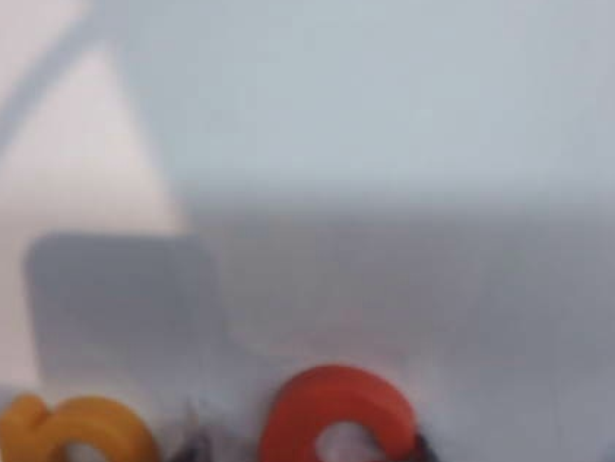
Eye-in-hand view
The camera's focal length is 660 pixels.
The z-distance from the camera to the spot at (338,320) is 0.099 metres.
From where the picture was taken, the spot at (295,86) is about 0.088 metres away.
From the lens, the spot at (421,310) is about 0.096 metres away.
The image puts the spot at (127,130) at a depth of 0.094 metres.
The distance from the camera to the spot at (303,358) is 0.102 metres.
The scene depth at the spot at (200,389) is 0.107 metres.
